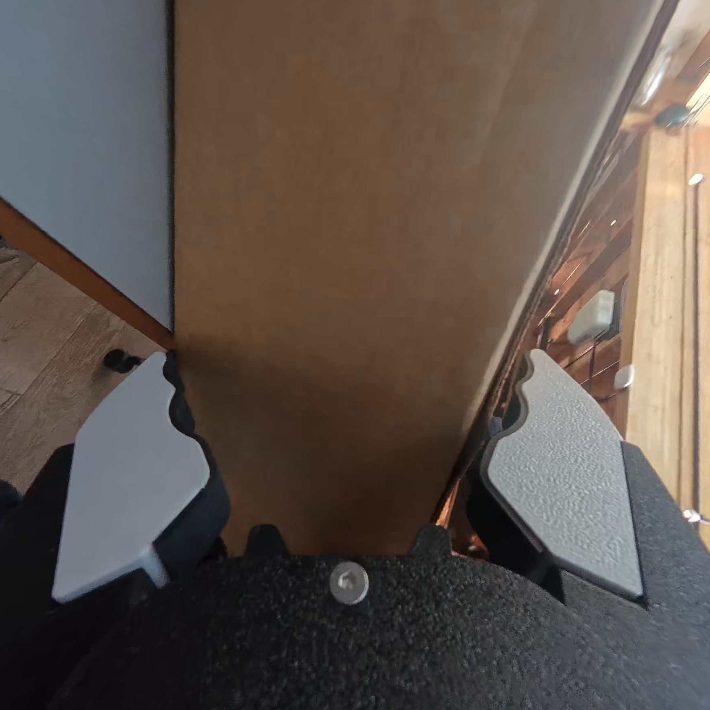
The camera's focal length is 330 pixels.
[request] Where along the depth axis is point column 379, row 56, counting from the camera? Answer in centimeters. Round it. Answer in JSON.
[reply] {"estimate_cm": 7}
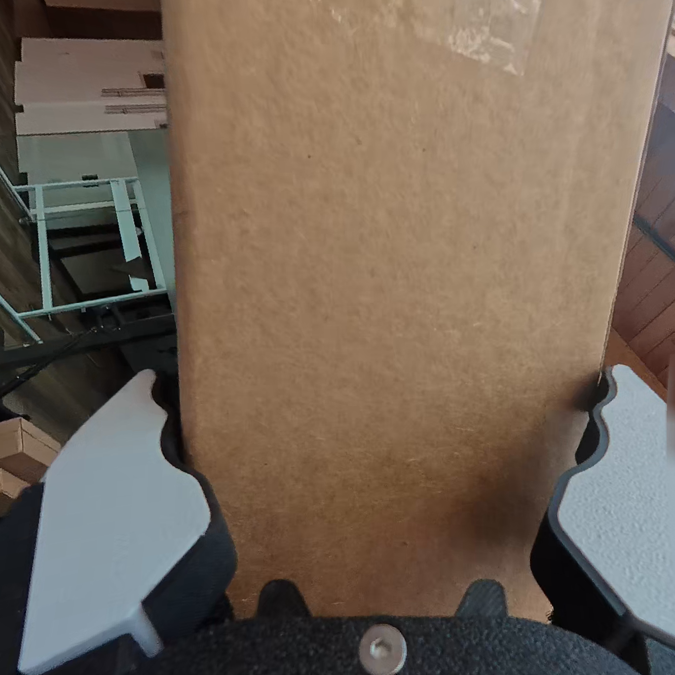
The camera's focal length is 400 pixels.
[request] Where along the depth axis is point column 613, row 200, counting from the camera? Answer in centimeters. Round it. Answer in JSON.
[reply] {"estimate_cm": 10}
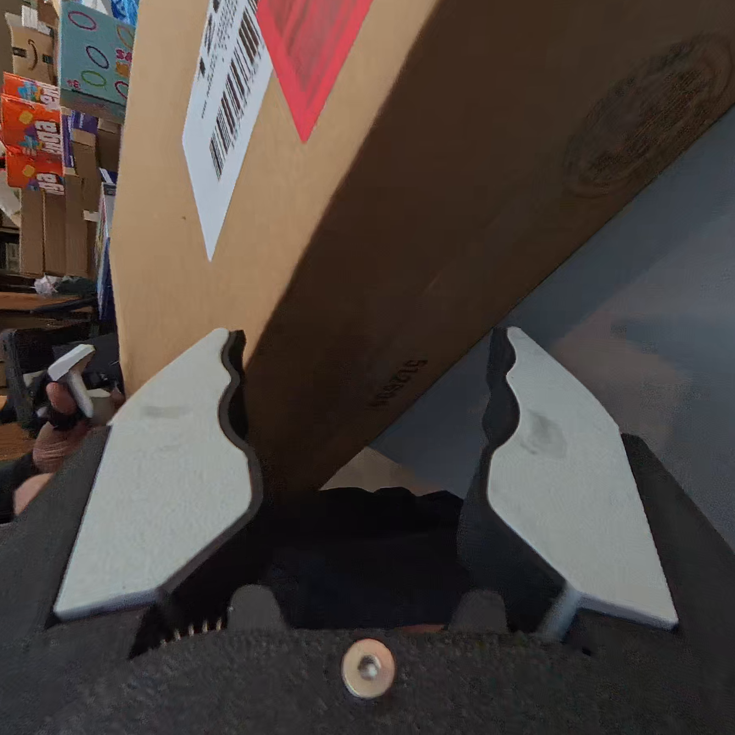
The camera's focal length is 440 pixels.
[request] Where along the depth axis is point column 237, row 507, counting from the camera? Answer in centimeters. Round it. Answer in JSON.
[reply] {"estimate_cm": 7}
